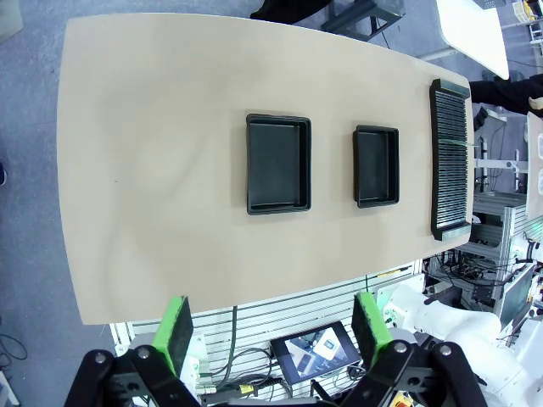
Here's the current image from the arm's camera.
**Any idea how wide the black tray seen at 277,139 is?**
~0.127 meters.

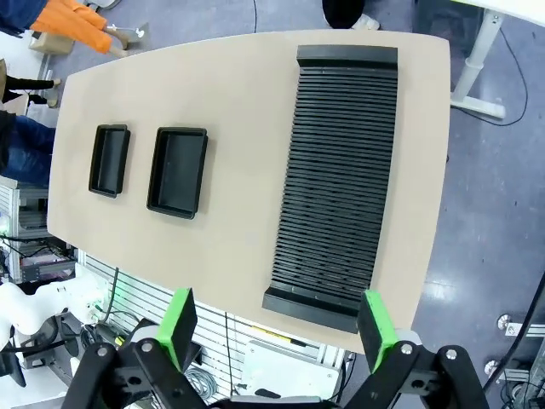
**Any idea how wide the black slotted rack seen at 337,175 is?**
~0.176 meters.

